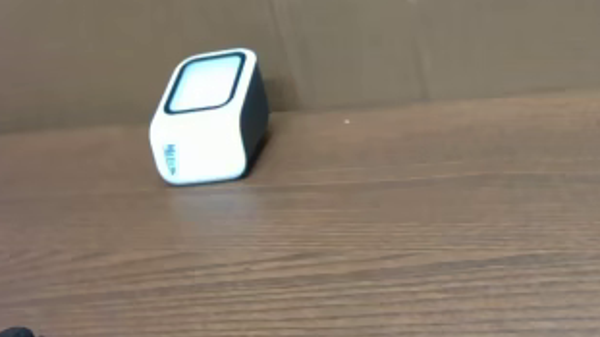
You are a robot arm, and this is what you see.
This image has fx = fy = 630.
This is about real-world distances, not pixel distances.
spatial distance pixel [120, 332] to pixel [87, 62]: 18.3 inches.
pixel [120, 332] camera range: 17.1 inches.
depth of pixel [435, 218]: 17.8 inches.
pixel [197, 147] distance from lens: 22.8 inches.
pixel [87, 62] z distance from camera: 31.7 inches.
